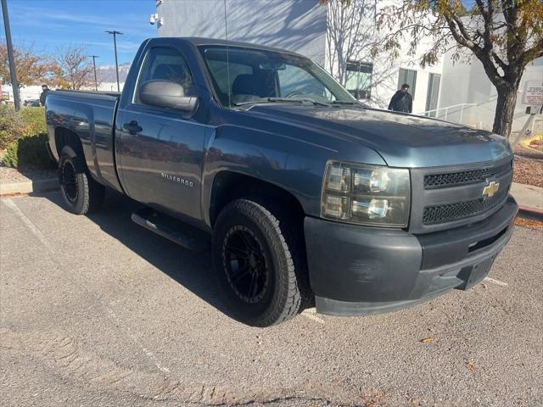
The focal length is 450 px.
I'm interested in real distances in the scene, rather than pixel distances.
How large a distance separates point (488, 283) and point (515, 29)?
19.5 feet

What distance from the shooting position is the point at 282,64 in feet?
13.1

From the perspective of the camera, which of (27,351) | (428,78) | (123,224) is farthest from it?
(428,78)

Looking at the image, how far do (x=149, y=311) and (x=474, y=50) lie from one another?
8661 mm

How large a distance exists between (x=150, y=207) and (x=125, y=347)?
1.63 meters

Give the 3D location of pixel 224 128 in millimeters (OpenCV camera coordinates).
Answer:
(-320, -510, 3078)

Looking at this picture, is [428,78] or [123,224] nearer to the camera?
[123,224]

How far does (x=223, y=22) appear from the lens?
55.9ft

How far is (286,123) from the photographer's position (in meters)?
2.79

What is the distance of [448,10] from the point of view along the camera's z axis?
316 inches

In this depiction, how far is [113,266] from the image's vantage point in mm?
4168

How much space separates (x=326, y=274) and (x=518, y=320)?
1.80m

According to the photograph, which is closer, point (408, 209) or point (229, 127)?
point (408, 209)

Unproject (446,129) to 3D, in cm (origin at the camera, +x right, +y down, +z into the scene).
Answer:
(117, -50, 303)

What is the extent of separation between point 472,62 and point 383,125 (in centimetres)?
1785

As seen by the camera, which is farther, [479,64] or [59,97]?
[479,64]

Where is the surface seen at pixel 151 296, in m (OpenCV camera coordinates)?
(-0.96, 0.74, 3.61)

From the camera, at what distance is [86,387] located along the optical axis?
2.53 m

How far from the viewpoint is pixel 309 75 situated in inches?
163

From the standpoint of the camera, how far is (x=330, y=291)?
101 inches

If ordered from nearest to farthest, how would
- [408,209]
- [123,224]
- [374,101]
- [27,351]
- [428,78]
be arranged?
1. [408,209]
2. [27,351]
3. [123,224]
4. [374,101]
5. [428,78]

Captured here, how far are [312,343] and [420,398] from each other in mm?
751

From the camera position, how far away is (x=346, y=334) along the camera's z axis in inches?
123
